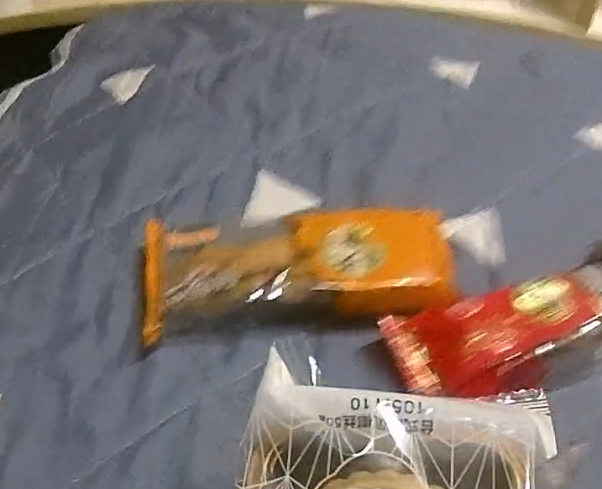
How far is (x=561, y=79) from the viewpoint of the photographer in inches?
16.85

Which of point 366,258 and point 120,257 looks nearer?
point 366,258

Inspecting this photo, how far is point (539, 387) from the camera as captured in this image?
0.240m

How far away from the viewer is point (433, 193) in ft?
1.052

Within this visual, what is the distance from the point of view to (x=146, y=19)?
1.568 feet

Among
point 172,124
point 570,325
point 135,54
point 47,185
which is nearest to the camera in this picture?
point 570,325

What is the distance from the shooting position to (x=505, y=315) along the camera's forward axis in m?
0.237

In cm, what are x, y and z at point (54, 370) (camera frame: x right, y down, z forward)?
(-9.8, 4.5, 23.1)

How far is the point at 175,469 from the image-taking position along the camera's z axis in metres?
0.206

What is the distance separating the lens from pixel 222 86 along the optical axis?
15.17 inches

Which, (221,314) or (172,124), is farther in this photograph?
(172,124)

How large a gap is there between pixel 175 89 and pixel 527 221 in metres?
0.225

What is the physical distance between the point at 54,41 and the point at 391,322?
0.481 m

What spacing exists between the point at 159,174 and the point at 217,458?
0.530 ft

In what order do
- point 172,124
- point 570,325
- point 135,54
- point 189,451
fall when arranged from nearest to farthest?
point 189,451
point 570,325
point 172,124
point 135,54

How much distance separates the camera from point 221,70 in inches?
15.77

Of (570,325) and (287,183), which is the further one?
(287,183)

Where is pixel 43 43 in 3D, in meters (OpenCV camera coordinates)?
(-0.253, -0.207, 0.560)

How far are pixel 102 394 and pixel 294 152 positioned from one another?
16.9 cm

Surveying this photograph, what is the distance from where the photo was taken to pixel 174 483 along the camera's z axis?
7.98 inches

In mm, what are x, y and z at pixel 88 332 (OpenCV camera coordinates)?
(-87, 33, 246)

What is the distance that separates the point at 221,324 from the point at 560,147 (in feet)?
0.791

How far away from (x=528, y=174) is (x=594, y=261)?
8.1 centimetres
